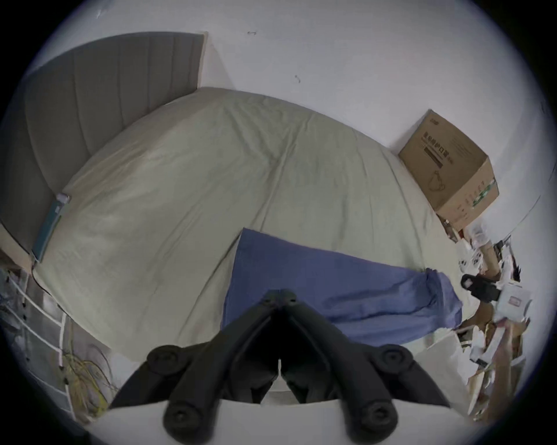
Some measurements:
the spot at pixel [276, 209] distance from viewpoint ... 30cm
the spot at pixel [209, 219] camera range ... 25cm
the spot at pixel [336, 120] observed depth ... 87cm
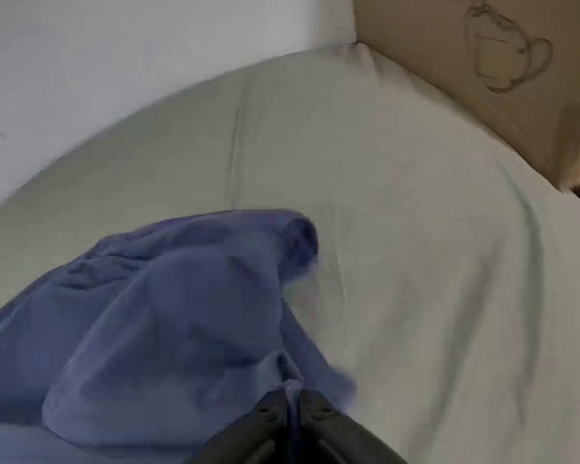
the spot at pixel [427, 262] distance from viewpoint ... 22cm
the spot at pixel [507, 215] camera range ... 23cm
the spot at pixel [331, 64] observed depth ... 52cm
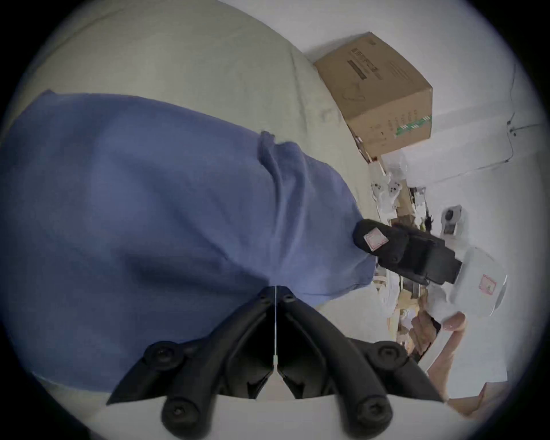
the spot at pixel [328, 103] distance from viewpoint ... 48cm
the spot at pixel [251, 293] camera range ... 11cm
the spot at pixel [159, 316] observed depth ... 7cm
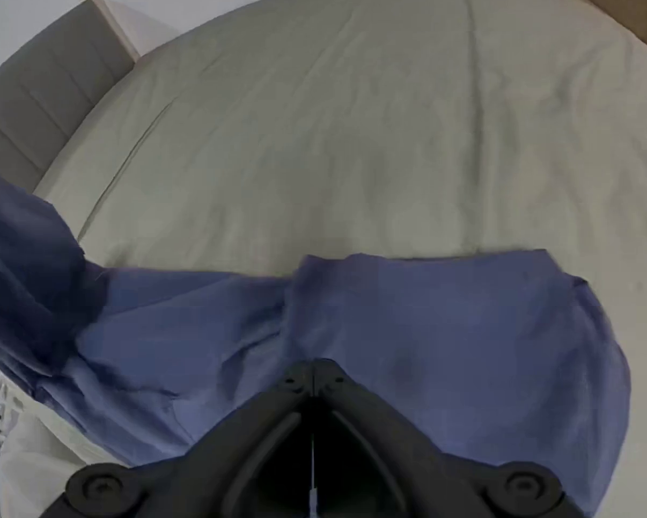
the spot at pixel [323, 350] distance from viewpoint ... 18cm
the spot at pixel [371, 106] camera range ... 29cm
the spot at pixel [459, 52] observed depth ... 30cm
